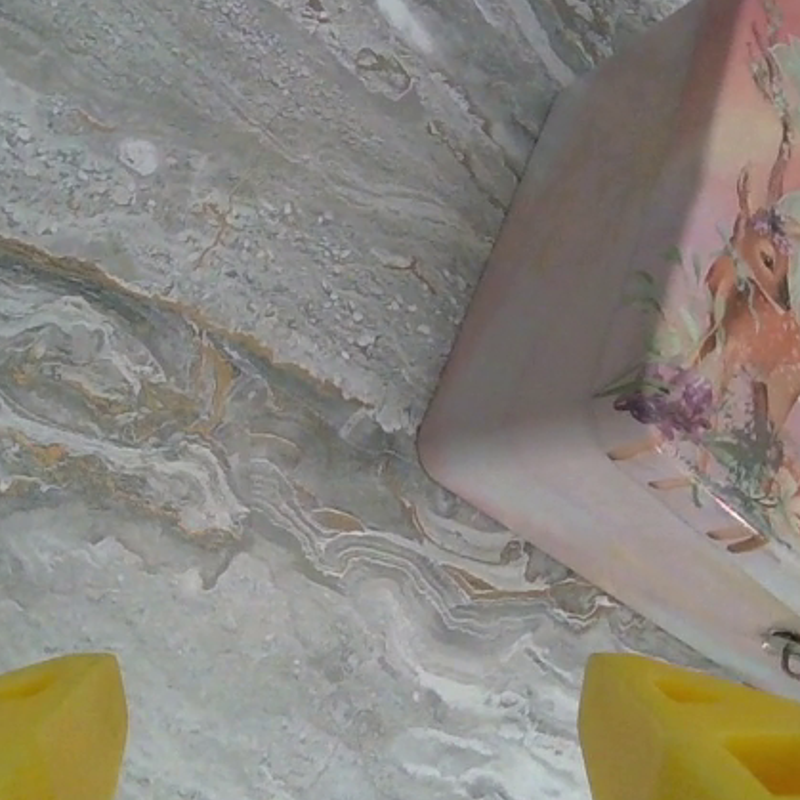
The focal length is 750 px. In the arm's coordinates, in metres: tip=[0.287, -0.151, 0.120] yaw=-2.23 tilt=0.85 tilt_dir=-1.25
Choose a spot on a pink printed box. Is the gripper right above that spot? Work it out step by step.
Pink printed box: at (690, 394)
Spot straight below the gripper: (109, 635)
Offset right in the picture ≈ 0.101 m
Offset up in the picture ≈ 0.054 m
Picture right, in the arm's axes = (cos(yaw), sin(yaw)) = (cos(-2.23), sin(-2.23)) = (-0.612, -0.790)
Picture up, in the arm's axes = (-sin(yaw), cos(yaw)) = (0.790, -0.612)
Move = offset right * picture right + offset up * picture up = 0.101 * (-0.612, -0.790) + 0.054 * (0.790, -0.612) = (-0.019, -0.113) m
Target = tip + move = (0.287, -0.151) + (-0.019, -0.113) = (0.268, -0.264) m
Length of the move = sqrt((-0.019)^2 + (-0.113)^2) = 0.115 m
Lined up (within 0.02 m)? 0.115 >= 0.02, so no
